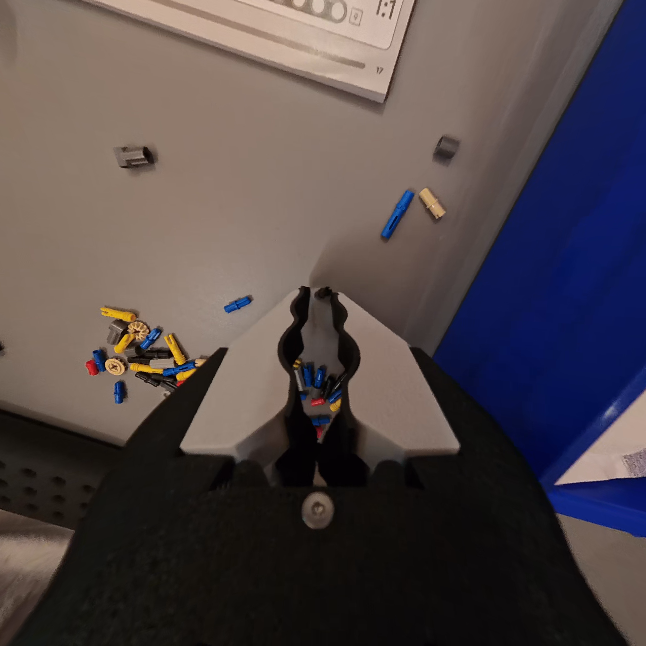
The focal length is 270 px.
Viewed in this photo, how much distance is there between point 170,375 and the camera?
0.609 feet

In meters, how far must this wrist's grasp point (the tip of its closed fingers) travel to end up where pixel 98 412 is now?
0.195

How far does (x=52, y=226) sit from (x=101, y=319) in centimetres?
5.7

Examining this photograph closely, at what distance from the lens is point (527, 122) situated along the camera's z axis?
0.406 ft

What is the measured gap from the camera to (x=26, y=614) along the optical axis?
23.7 centimetres

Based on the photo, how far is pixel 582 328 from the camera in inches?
2.98

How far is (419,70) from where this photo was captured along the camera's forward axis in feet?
0.390

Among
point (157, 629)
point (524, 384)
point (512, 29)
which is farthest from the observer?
point (512, 29)

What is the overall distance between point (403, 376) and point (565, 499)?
0.466 ft

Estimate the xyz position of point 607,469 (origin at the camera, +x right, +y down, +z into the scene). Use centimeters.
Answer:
(16.3, 8.4, 15.5)

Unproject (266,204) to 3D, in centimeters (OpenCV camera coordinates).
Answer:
(-3.0, -6.3, 14.3)

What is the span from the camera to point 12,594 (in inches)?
9.47

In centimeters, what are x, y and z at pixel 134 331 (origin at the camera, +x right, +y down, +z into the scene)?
(-12.0, 0.5, 17.2)

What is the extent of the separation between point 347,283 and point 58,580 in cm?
14.2

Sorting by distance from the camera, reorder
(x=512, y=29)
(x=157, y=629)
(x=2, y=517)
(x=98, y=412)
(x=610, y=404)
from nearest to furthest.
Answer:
(x=157, y=629), (x=610, y=404), (x=512, y=29), (x=98, y=412), (x=2, y=517)

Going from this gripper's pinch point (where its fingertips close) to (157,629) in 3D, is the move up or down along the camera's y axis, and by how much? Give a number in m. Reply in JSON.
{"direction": "down", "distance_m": 0.057}

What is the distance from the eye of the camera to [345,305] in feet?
0.391

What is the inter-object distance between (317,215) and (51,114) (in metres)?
0.137

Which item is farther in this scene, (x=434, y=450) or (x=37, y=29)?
(x=37, y=29)

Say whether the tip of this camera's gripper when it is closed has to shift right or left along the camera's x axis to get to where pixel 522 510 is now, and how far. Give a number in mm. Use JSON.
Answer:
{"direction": "right", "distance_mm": 40}

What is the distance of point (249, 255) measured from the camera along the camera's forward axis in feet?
0.505

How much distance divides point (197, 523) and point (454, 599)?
0.043 metres

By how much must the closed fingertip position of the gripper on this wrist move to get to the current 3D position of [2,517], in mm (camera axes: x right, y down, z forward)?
(-313, 206, 114)

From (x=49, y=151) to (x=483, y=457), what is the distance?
0.225 metres

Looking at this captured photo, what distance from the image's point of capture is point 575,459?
6.9 centimetres

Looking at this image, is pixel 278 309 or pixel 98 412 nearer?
pixel 278 309
